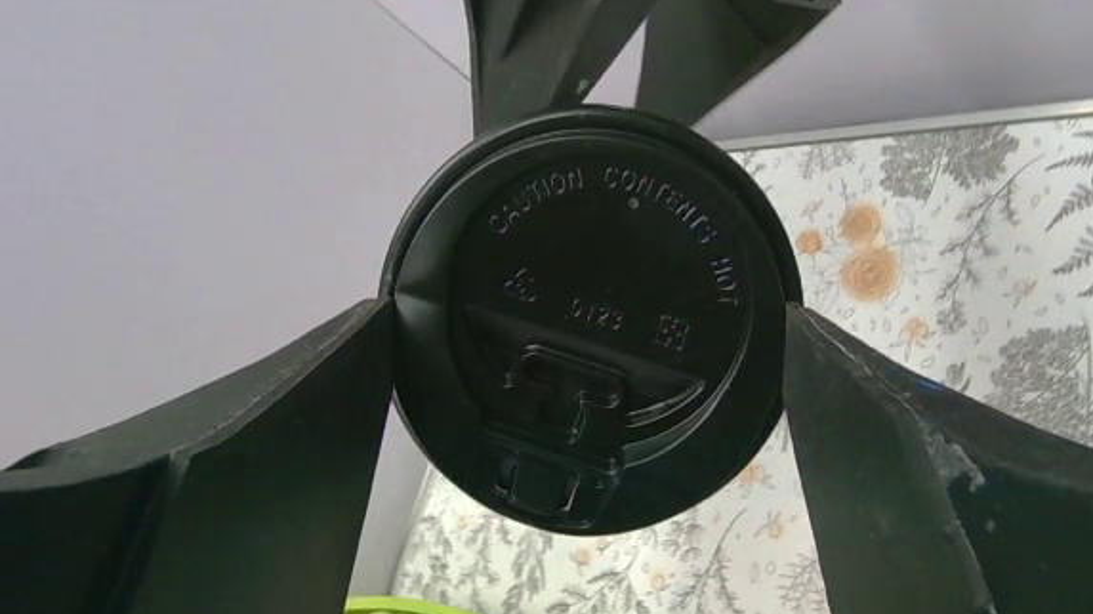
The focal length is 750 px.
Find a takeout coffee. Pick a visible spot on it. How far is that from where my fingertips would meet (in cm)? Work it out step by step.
Where the fingertips would meet: at (588, 322), depth ≈ 14.9 cm
Takeout coffee: at (592, 311), depth ≈ 14.9 cm
Forward = object depth − fingertip depth = 14.9 − 14.9 = 0.0 cm
Right of the fingertips ≈ 0.1 cm
Down from the fingertips ≈ -0.2 cm
Straight-line distance = √(forward² + right² + down²) = √(0.0² + 0.1² + (-0.2)²) = 0.2 cm
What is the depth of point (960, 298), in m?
0.465
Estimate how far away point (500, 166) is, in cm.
14.4
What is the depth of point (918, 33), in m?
0.506
